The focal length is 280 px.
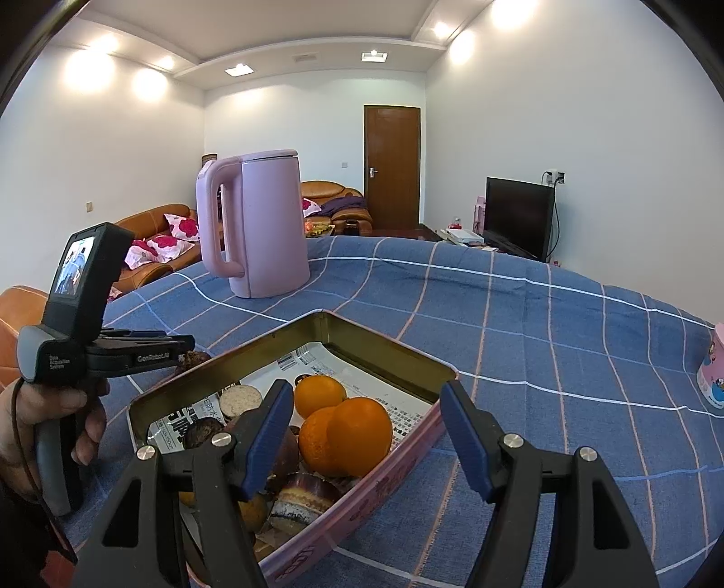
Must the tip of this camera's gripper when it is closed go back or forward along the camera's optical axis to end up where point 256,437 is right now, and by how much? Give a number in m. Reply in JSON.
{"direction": "back", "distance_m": 0.054}

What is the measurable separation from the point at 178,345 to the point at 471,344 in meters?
0.280

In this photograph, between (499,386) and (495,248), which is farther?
(495,248)

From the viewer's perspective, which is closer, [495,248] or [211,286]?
[211,286]

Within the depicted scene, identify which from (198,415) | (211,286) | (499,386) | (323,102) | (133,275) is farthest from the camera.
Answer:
(323,102)

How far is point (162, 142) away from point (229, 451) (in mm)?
4125

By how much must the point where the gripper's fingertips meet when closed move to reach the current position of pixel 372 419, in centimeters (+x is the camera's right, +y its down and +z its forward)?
(0.2, 1.6, -0.2)

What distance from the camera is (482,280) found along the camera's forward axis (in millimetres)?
352

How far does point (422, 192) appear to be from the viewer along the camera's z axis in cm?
404.2

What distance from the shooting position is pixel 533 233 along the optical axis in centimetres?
138.3

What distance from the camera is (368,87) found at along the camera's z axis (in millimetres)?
3218

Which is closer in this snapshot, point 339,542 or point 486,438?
point 486,438

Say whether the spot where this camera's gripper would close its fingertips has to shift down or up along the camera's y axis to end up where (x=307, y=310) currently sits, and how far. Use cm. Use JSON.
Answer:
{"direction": "up", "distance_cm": 3.7}

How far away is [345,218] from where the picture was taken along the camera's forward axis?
3.158 metres

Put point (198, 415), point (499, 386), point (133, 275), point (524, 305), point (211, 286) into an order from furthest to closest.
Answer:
point (133, 275), point (211, 286), point (524, 305), point (499, 386), point (198, 415)

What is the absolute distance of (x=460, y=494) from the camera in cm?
13.8

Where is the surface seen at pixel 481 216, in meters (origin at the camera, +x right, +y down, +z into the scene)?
(0.973, -0.796, 2.093)

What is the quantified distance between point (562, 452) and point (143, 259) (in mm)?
2438

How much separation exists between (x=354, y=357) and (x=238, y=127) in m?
4.665

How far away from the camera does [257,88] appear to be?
10.019 feet

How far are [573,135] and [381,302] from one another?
1.606m

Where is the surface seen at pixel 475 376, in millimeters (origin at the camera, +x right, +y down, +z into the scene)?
(102, 60, 238)

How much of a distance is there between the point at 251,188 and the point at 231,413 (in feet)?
0.951

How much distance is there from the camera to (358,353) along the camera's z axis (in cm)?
25.2

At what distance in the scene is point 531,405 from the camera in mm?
199

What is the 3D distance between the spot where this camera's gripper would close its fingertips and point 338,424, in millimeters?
25

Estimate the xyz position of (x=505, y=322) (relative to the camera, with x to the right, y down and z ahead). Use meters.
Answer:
(0.174, 0.014, 0.313)
